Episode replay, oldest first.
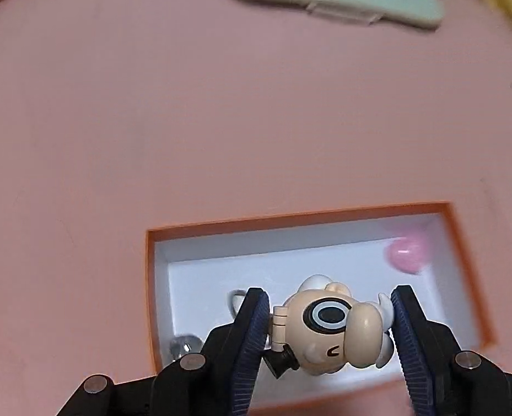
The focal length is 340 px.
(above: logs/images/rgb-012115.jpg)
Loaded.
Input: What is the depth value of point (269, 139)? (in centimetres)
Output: About 36.4cm.
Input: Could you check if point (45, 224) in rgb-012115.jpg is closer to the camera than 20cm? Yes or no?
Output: No.
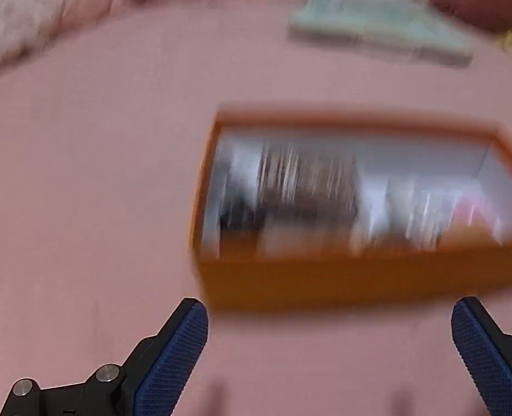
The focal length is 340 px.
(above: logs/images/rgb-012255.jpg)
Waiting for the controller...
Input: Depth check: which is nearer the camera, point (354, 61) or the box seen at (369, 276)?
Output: The box seen at (369, 276).
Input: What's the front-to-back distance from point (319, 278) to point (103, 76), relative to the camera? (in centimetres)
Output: About 31.7cm.
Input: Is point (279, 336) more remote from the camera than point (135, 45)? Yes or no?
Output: No.
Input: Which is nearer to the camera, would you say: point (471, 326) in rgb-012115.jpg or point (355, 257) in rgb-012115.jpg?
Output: Point (471, 326) in rgb-012115.jpg.
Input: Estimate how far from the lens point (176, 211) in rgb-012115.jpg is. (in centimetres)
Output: About 31.9cm.
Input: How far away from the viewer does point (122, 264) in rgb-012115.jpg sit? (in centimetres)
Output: About 29.3cm.
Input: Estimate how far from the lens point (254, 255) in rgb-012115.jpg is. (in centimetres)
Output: About 29.9cm.
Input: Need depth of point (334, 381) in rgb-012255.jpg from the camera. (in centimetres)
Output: About 16.3cm.
